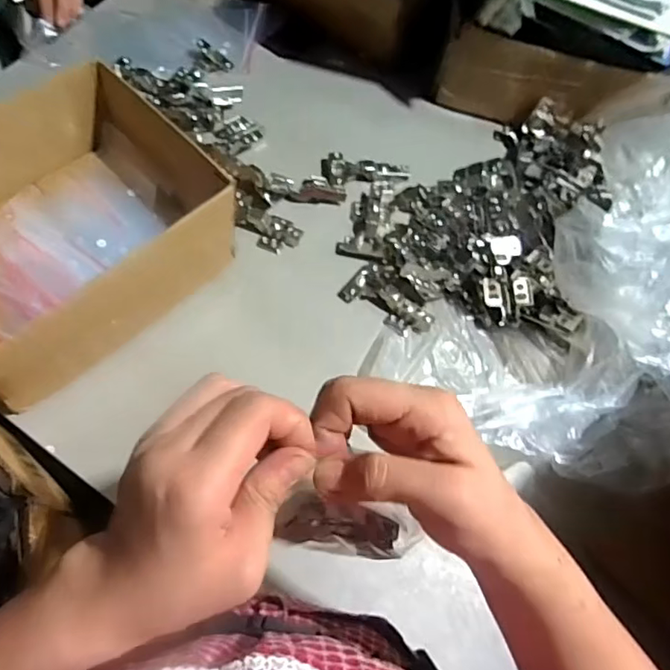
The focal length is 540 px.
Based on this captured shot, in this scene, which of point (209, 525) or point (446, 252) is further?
point (446, 252)

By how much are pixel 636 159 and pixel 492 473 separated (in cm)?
55.6

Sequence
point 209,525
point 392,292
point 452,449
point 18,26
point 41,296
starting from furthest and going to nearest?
point 18,26, point 392,292, point 41,296, point 452,449, point 209,525

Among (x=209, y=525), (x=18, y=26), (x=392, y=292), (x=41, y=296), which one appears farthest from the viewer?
(x=18, y=26)

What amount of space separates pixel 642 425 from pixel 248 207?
51.1cm

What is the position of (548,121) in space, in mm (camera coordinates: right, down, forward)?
(288, -296, 811)

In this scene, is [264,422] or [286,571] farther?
[286,571]

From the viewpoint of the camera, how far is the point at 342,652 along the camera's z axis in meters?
0.312

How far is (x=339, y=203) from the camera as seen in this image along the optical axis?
726 mm

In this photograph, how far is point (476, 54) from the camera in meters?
0.773

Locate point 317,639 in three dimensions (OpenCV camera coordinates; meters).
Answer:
(-0.013, 0.186, 0.319)

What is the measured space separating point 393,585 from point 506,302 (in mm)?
340

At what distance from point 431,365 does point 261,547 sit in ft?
1.431

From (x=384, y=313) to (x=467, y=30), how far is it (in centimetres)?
39.6

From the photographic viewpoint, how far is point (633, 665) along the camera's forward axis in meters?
0.309

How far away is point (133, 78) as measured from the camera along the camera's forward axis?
740mm

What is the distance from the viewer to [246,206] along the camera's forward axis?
681 mm

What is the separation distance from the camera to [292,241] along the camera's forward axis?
677 millimetres

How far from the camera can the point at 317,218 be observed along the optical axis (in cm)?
70.9

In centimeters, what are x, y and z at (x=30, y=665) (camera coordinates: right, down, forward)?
(-14.1, 15.3, 22.4)

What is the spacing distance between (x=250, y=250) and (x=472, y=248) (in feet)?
0.884

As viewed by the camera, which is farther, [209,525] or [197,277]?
[197,277]

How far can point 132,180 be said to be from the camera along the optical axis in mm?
663
